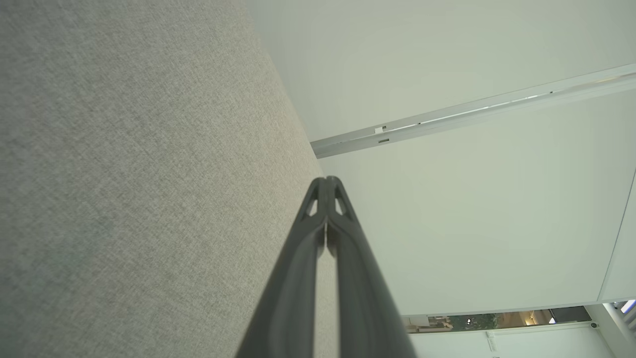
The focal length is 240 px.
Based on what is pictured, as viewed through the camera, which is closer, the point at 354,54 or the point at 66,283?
the point at 66,283

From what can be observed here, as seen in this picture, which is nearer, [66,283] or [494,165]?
[66,283]

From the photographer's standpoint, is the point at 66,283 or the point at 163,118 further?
the point at 163,118

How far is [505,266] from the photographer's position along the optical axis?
85.5cm

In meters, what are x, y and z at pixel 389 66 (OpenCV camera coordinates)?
(0.189, -0.275, 0.641)

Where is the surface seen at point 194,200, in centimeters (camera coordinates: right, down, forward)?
(-8.9, 2.1, 17.5)

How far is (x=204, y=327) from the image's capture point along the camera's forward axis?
0.542 feet

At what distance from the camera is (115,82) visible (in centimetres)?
13.8

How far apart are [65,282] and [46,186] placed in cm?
4.5

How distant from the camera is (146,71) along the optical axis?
0.521 feet

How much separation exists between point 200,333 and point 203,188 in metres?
0.100

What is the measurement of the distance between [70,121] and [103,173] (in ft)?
0.097

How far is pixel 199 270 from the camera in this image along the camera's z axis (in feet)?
0.556

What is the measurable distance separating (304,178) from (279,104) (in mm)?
114

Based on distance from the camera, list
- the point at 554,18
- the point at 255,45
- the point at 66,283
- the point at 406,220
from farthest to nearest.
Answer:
the point at 406,220 → the point at 554,18 → the point at 255,45 → the point at 66,283

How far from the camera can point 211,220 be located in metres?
0.186

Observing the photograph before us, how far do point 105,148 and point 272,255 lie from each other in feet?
0.558

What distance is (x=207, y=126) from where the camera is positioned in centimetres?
19.9

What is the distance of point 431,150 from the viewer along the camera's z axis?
73.4 cm

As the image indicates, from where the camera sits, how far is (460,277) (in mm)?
909

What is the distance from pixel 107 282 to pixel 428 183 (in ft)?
2.637

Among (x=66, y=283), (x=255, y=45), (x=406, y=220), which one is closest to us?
(x=66, y=283)

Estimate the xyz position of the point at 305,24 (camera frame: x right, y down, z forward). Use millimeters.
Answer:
(-32, -371, 611)
